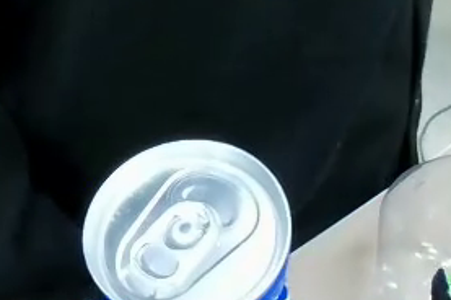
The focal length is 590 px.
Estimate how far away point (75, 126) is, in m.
0.21
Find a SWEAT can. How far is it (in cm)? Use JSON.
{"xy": [186, 227], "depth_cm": 14.6}
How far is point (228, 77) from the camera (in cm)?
22.5
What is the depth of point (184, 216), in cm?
14.7
